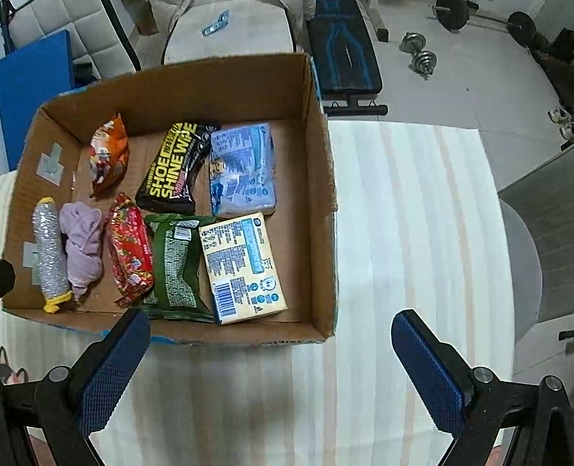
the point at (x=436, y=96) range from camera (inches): 45.7
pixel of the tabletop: (x=405, y=210)
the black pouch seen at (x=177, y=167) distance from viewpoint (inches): 11.4
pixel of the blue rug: No blue rug in this image.
